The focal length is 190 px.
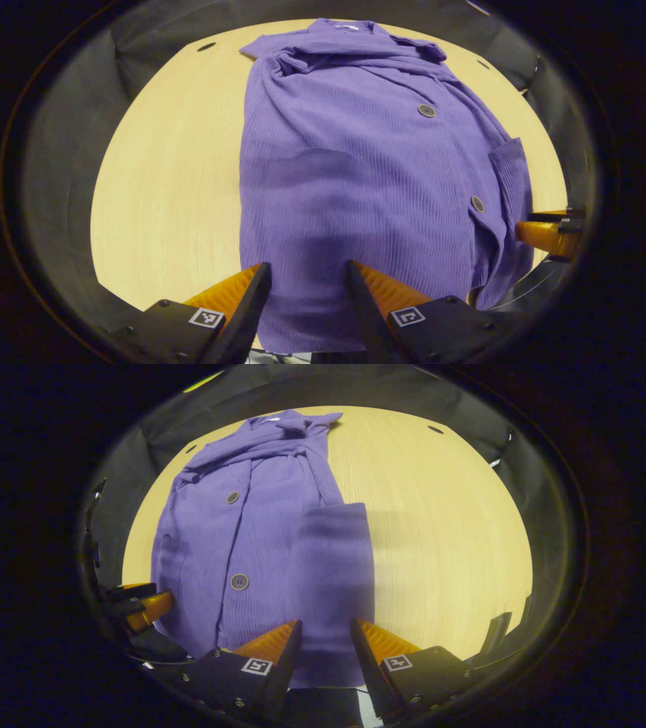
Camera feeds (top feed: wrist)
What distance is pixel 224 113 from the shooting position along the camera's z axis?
201 mm

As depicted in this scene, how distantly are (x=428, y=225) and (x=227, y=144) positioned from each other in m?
0.218

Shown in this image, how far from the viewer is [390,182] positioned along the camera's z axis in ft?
0.531

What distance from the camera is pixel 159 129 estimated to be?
0.653 ft

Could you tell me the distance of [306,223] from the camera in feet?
0.489

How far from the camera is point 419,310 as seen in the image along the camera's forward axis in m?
0.065

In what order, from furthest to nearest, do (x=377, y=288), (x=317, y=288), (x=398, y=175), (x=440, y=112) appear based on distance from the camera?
(x=440, y=112)
(x=398, y=175)
(x=317, y=288)
(x=377, y=288)

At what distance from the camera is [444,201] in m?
0.153

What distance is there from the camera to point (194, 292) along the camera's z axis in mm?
121

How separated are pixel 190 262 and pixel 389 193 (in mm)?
199

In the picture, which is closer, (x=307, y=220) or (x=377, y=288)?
(x=377, y=288)

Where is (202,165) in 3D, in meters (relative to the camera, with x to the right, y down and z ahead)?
(-0.128, -0.021, 0.172)

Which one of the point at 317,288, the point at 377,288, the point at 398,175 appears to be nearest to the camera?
the point at 377,288

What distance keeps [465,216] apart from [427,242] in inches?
2.17

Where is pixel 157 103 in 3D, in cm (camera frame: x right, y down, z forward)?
(-31.2, -17.7, 22.9)

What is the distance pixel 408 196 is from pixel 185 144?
255 mm

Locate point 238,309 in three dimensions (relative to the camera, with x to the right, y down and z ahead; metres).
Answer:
(-0.045, 0.079, 0.074)

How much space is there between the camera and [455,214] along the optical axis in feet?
0.486

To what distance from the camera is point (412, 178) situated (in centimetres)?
15.8

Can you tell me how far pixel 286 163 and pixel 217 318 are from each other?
0.476 ft

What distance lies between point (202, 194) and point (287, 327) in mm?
163

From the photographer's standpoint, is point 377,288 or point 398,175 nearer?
point 377,288

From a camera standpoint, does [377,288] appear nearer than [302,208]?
Yes
